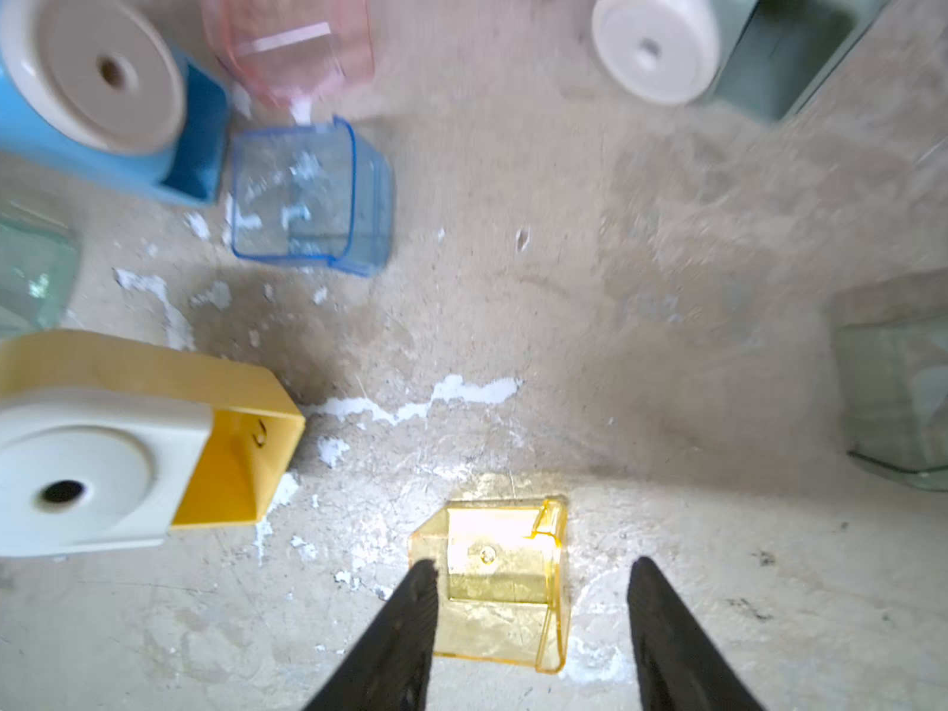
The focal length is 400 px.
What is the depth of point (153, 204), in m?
0.204
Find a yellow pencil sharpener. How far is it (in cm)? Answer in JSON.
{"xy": [117, 394], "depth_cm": 12.1}
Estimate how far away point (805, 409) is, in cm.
16.4
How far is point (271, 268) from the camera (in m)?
0.196
